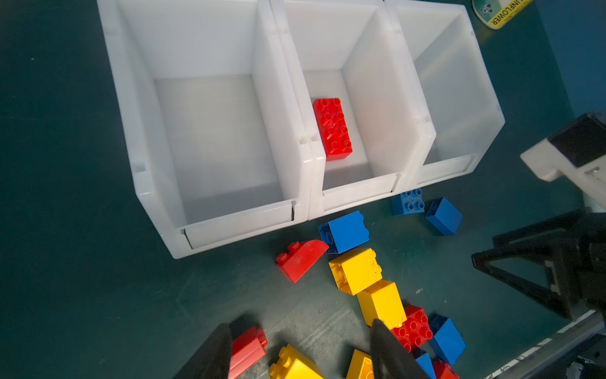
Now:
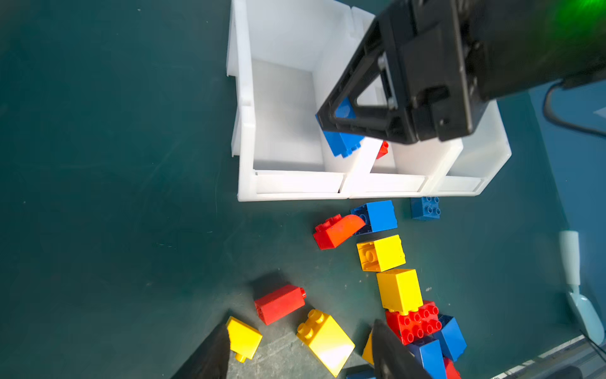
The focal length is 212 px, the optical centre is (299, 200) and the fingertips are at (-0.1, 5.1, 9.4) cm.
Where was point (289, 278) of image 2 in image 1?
[257, 316]
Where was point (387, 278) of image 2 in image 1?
[364, 296]
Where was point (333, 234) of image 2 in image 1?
[291, 268]
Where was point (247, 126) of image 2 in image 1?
[146, 194]
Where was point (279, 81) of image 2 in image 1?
[209, 99]
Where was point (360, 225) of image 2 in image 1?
[323, 249]
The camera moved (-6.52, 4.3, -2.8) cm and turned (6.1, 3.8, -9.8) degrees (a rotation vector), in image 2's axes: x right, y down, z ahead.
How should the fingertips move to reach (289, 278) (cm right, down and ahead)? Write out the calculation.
Same point in image 1: (257, 316)
Lens distortion: small
Corrected for the turn = (257, 316) rotated by (-6.1, -3.8, 9.8) degrees = (216, 339)
Disparity in x = 216 - 289 = -73 px
Pixels from centre = 216 - 299 = -83 px
Depth = (focal length * move right - pixels from centre * move ahead) / disparity = (212 * (-6.52) - (-83) * (-2.8)) / (-73) = (-1382.24 - 232.4) / (-73) = -1614.64 / (-73) = 22.1 cm
Right of the camera: about -1.1 cm
Down from the camera: about 7.5 cm
From the fingertips = (right, down, depth) - fingertips = (-1.1, 7.5, 22.1) - (-0.1, 5.1, 9.4) = (-1.0, 2.4, 12.7) cm
Between the fingers? no
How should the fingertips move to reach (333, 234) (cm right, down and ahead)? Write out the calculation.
Same point in image 1: (291, 268)
Lens distortion: small
Corrected for the turn = (291, 268) rotated by (-6.1, -3.8, 9.8) degrees = (262, 291)
Disparity in x = 262 - 333 = -71 px
Pixels from centre = 262 - 299 = -37 px
Depth = (focal length * move right - pixels from centre * move ahead) / disparity = (212 * (-6.52) - (-37) * (-2.8)) / (-71) = (-1382.24 - 103.6) / (-71) = -1485.84 / (-71) = 20.9 cm
Right of the camera: about 3.3 cm
Down from the camera: about 3.1 cm
From the fingertips = (right, down, depth) - fingertips = (3.3, 3.1, 20.9) - (-0.1, 5.1, 9.4) = (3.4, -2.0, 11.5) cm
Between the fingers? no
